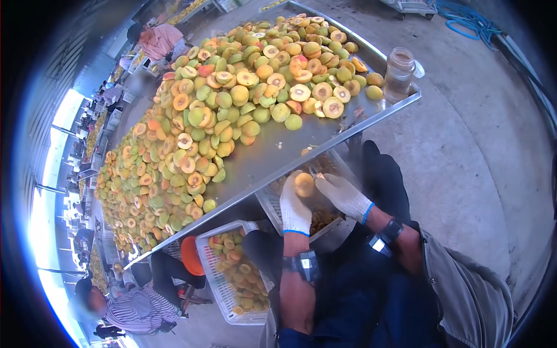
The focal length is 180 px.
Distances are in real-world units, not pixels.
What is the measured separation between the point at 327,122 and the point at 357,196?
0.31 meters

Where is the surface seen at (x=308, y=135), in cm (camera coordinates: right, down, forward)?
(4.6, -14.7, 58.9)

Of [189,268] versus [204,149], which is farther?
[189,268]

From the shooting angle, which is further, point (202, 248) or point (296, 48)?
point (202, 248)

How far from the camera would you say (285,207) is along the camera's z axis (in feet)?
1.34

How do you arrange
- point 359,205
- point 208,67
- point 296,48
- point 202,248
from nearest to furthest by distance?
point 359,205 < point 208,67 < point 296,48 < point 202,248

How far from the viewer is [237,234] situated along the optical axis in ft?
2.91

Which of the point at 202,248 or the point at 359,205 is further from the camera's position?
the point at 202,248

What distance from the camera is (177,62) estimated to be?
501 millimetres

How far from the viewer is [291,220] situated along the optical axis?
397 mm

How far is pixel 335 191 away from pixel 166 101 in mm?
675

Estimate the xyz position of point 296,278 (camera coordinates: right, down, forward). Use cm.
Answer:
(0.4, 22.6, 36.2)

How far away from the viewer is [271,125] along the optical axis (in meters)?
0.64

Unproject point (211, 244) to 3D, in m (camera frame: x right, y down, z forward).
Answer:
(-0.480, 0.377, 0.905)

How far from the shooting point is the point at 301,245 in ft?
1.31

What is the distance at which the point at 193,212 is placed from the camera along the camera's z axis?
650 mm

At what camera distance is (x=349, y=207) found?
0.37 m

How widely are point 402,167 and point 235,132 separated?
888 mm

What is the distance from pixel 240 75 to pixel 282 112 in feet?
0.66

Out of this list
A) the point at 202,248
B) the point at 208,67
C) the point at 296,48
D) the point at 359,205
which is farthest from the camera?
the point at 202,248

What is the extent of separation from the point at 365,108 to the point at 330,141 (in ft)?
0.65

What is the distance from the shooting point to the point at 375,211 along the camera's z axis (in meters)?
0.36

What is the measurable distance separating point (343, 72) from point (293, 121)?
246mm
